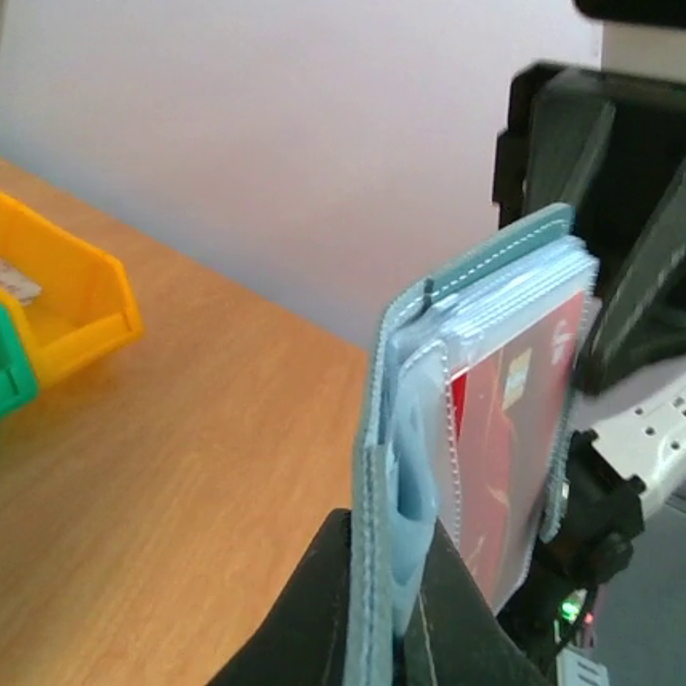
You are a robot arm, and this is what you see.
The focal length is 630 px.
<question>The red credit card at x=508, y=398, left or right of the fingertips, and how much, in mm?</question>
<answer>right: 22 millimetres</answer>
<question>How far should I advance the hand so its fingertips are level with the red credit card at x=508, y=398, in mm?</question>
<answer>roughly 24 millimetres</answer>
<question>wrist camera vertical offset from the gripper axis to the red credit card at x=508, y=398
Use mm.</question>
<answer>up: 11 millimetres</answer>
